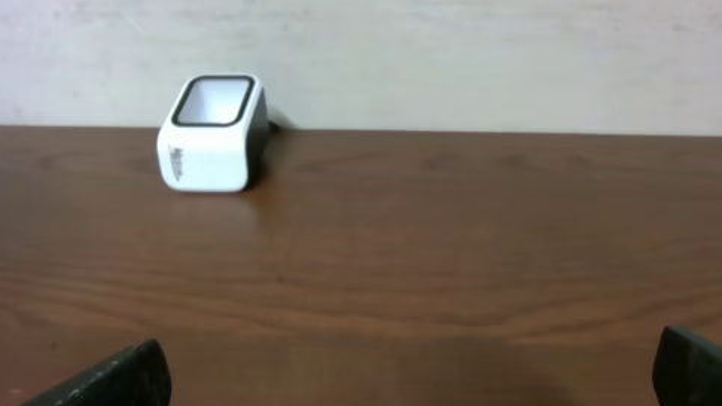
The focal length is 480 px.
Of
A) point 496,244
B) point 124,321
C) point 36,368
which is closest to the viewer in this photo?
point 36,368

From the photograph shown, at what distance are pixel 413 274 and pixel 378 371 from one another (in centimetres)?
9.5

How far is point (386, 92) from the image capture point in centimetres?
57.0

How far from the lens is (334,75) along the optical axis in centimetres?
56.6

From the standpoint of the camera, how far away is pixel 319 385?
0.951ft

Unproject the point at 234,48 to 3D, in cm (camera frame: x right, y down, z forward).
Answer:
(-14.3, -17.7, 56.5)

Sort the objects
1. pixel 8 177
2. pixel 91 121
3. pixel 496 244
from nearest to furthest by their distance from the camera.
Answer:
pixel 496 244
pixel 8 177
pixel 91 121

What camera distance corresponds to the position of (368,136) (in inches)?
23.49

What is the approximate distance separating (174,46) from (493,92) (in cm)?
37.2

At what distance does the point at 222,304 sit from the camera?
0.357m

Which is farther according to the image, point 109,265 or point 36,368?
point 109,265

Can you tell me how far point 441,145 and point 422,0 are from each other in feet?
0.526

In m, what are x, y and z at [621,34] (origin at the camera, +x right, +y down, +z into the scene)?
(0.282, -0.182, 0.497)

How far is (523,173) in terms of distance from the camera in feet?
1.632

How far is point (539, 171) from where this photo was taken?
1.635ft

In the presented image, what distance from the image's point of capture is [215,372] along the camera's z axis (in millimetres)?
304

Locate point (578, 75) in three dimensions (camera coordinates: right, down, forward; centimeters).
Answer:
(24.7, -14.5, 52.7)

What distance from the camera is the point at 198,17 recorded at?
55.2cm

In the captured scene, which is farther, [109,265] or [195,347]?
[109,265]

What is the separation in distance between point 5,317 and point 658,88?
64.9 centimetres

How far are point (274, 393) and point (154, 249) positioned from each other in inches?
7.73

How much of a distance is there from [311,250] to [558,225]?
0.216 m

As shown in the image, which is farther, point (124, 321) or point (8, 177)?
point (8, 177)
